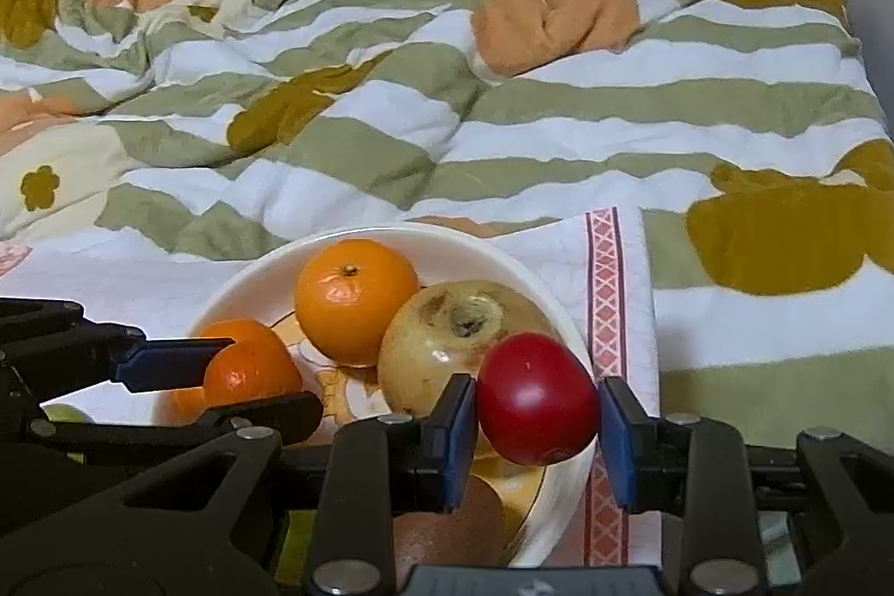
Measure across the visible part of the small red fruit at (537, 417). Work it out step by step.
True size: about 3.0 cm
Edges: (537, 333), (537, 465)
Size in pixels = 465 - 333 = 132 px
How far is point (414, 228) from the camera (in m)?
0.307
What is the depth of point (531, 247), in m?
0.350
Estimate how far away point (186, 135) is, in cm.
71.7
